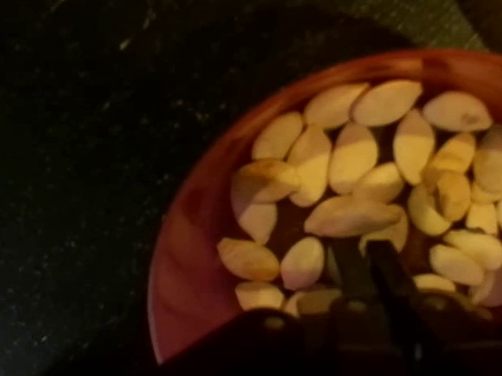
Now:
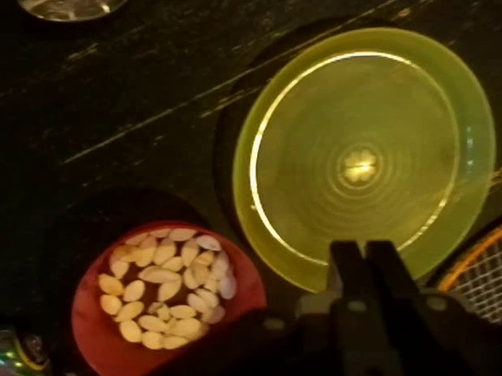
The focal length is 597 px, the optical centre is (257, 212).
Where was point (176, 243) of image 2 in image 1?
[377, 131]
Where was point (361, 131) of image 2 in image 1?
out of view
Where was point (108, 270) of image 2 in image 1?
[233, 233]
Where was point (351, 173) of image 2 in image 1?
out of view
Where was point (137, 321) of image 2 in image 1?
hidden
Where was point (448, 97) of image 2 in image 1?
out of view
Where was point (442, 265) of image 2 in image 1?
out of view
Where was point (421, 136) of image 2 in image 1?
out of view
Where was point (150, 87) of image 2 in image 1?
out of view
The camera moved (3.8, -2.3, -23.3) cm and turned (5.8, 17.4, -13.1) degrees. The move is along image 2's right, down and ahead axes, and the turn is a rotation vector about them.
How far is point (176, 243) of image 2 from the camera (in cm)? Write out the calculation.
In image 1: (377, 131)
Lens distortion: small
Without the rotation = (377, 131) rotated by (-5.8, -17.4, 13.1) degrees = (203, 201)
Shift in y = 201 - 243 = -42 px
Pixels from centre = 201 - 212 = -11 px
Depth = (focal length · move down - pixels from centre · move ahead) / shift = (597 · (-2.3) - (-11) · (-23.3)) / (-42) = (-1373.1 - 256.3) / (-42) = -1629.4 / (-42) = 38.8 cm
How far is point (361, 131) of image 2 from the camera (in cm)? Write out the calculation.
In image 1: out of view, so can't triangulate
Depth by eye ≈ 40.5 cm
